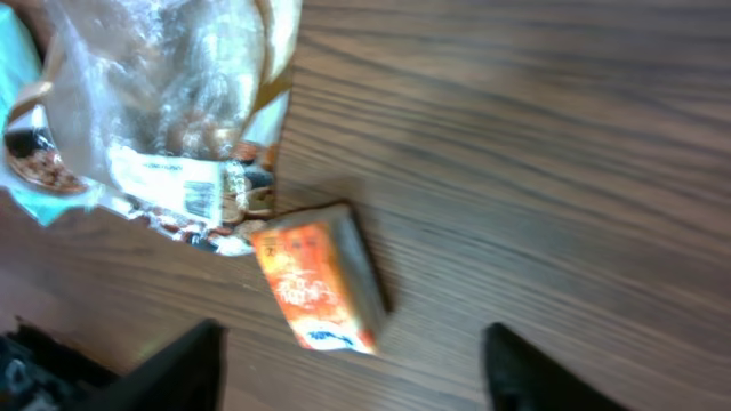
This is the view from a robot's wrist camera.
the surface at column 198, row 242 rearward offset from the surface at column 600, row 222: 6.4 cm
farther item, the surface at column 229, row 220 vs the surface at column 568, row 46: The surface at column 229, row 220
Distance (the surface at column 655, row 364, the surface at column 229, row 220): 21.1 cm
